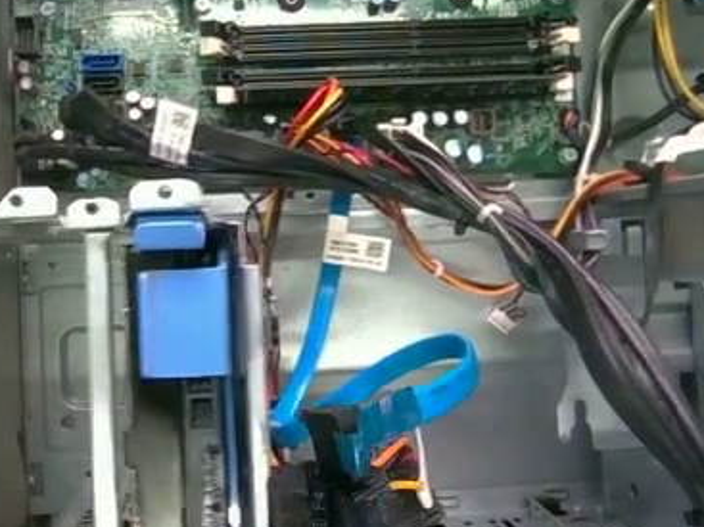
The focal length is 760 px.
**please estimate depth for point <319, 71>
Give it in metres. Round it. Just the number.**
0.32

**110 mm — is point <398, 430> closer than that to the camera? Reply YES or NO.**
NO

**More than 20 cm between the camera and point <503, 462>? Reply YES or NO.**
YES

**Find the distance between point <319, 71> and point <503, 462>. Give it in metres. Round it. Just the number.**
0.19

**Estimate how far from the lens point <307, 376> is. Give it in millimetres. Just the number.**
272

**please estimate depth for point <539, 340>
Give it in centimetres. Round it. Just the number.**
36

